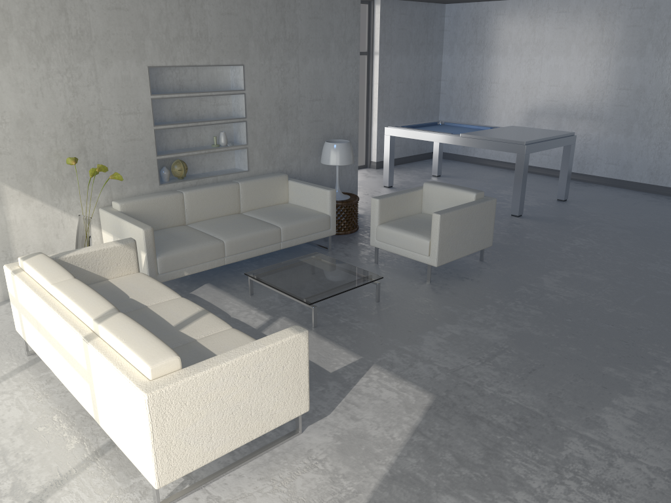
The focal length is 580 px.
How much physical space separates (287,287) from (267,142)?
2.04 metres

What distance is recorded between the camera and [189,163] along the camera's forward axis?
5.42 meters

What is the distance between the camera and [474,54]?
9251 millimetres

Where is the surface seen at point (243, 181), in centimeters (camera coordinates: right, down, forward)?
(-85, -64, 536)

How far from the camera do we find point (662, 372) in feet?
11.3

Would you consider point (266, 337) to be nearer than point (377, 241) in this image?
Yes

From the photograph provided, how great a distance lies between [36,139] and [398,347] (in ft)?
9.95

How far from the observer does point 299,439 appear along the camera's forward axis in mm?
2849

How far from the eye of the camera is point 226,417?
2.46m

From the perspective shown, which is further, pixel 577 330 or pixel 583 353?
pixel 577 330

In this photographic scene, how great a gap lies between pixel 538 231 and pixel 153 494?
15.9ft

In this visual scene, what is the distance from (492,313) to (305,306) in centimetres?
136

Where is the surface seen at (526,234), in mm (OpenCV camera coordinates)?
(1973, -173, 6002)

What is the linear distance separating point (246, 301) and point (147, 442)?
86.1 inches

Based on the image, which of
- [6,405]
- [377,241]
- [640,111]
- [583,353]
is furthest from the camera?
[640,111]

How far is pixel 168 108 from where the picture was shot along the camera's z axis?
16.9ft

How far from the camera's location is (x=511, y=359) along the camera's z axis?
3585mm

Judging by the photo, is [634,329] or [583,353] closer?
[583,353]

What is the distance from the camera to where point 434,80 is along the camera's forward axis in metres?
9.69

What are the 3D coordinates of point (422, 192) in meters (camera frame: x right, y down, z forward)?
(0.81, -0.55, 5.35)

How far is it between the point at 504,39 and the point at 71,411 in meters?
8.08

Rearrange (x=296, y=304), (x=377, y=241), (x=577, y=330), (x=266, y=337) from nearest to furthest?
(x=266, y=337) < (x=577, y=330) < (x=296, y=304) < (x=377, y=241)

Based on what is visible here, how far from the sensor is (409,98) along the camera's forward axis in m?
9.38
